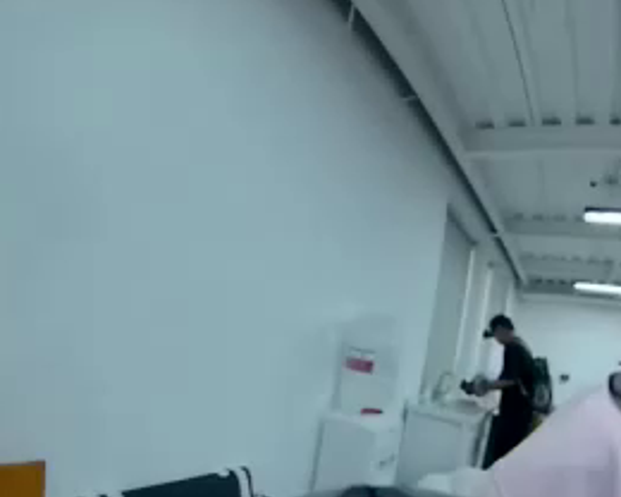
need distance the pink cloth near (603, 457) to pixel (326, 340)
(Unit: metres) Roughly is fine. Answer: 1.44 metres.
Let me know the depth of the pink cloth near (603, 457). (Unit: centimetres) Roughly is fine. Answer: 21 centimetres.
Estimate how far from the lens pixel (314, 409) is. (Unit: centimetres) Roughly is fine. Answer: 154 centimetres.
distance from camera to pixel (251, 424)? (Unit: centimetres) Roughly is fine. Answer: 126 centimetres.
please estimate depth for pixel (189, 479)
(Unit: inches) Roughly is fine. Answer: 40 inches.
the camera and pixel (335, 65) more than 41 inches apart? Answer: Yes.
